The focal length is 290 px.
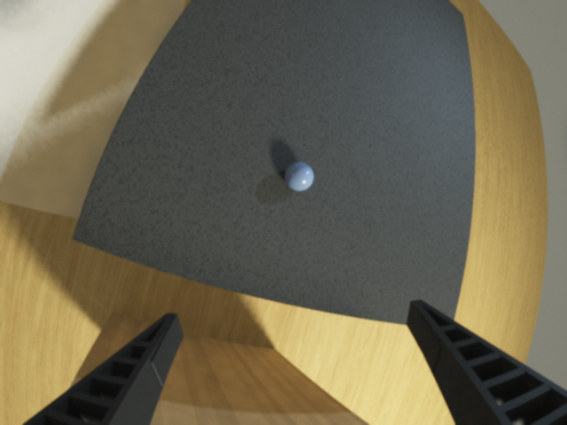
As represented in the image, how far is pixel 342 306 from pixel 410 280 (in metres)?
0.164

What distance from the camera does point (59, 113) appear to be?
20.84 inches

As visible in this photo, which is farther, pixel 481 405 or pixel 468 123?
pixel 468 123

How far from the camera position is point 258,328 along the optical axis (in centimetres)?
126.3

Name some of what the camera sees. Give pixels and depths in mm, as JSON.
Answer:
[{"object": "ball", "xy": [299, 176], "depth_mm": 384}]

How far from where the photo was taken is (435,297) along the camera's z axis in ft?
1.766

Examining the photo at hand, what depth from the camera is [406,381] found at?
5.357 ft

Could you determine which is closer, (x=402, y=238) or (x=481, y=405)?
(x=481, y=405)

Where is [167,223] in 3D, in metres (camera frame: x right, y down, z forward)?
(-0.146, 0.014, 0.347)

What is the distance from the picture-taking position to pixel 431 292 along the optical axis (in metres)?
0.534

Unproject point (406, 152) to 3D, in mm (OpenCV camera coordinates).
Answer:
(241, -117, 528)

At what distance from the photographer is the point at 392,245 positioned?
0.493 m

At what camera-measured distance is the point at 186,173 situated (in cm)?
36.1

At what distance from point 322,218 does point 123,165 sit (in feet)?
0.957

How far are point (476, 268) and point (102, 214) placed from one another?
255.7 centimetres

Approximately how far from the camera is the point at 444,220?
1.851 ft

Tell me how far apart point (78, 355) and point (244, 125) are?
1222 mm
